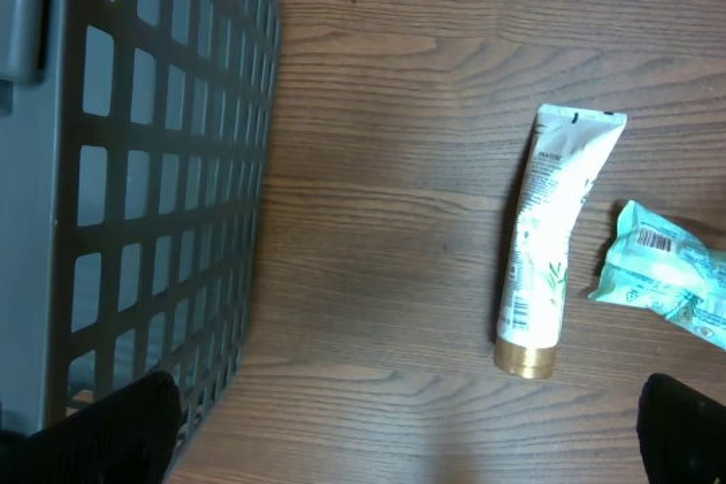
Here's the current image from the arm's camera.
distance gripper fingertips→the grey basket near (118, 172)? Use centimeters. A rough figure will do. Answer: 13
The gripper needs to line up with the teal packet; what side-to-side move does that take? Use centimeters. A rough figure will do. Answer: right 21
From this vantage point, how far off is the teal packet? Use centimeters. A rough figure will do. Answer: 32
